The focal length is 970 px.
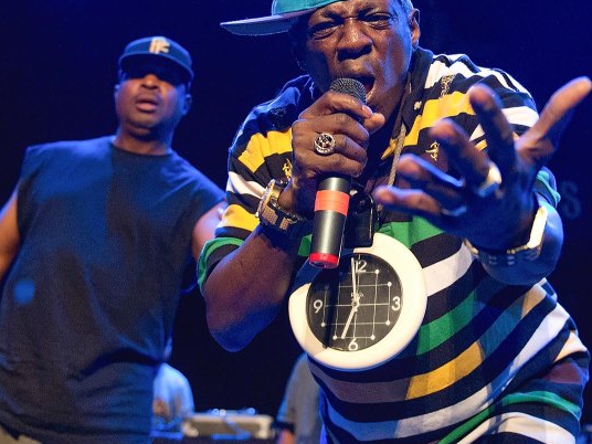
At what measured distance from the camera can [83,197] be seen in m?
3.61

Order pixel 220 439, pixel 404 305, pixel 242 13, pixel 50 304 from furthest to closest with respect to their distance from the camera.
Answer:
pixel 242 13 → pixel 220 439 → pixel 50 304 → pixel 404 305

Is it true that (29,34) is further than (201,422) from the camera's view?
Yes

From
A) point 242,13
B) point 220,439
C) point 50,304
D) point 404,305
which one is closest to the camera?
point 404,305

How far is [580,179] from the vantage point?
834 centimetres

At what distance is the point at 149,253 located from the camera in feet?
11.6

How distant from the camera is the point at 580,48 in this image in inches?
308

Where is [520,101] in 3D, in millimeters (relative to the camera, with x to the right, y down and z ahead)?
(486, -262, 2090)

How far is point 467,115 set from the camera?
84.1 inches

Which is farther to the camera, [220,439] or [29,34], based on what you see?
[29,34]

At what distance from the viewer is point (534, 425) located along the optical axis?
204cm

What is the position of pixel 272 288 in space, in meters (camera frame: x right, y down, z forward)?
(-0.05, 0.14, 2.07)

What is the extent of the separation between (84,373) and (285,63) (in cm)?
522

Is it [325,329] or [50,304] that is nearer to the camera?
[325,329]

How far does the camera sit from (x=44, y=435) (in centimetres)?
320

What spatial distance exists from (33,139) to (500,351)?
24.3 feet

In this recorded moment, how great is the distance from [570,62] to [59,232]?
554 cm

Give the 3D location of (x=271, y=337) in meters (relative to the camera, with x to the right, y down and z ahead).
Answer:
(-0.23, 1.08, 9.01)

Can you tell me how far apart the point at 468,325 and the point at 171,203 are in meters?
1.82

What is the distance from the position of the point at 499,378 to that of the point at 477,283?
0.21 metres

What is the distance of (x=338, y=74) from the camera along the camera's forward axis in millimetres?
2178

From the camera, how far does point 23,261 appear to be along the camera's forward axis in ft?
11.5

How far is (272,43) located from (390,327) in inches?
256
